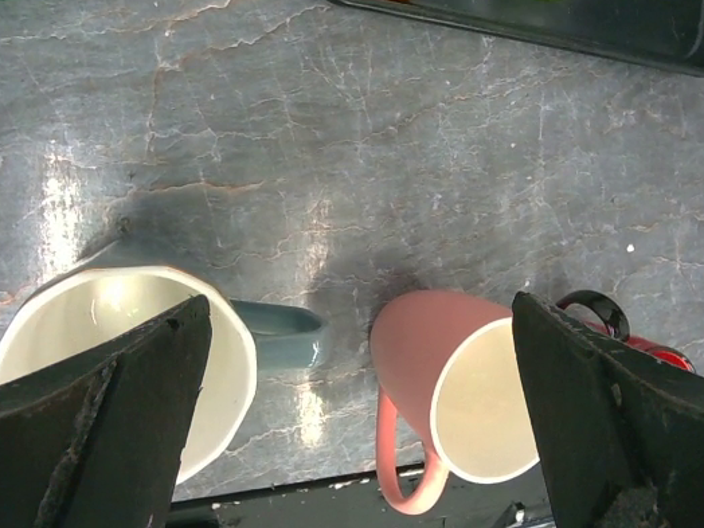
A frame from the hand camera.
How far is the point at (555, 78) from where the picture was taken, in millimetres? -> 348 mm from the camera.
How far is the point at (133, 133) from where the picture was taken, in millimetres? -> 267 mm from the camera.
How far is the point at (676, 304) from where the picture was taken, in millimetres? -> 425 mm from the camera.
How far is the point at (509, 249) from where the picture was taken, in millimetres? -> 358 mm from the camera.
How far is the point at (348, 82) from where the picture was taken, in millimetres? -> 300 mm from the camera.
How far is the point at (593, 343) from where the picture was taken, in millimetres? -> 103 mm from the camera.
